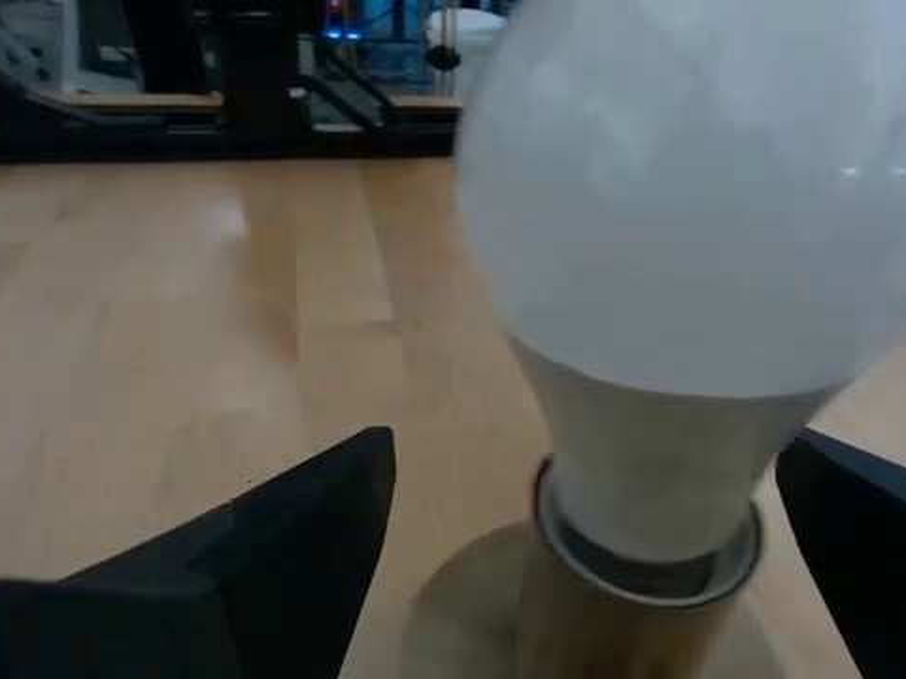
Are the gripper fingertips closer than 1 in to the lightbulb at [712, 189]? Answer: Nope
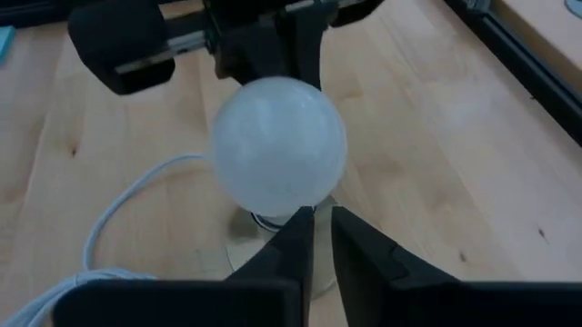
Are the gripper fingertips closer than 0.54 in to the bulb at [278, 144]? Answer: Nope
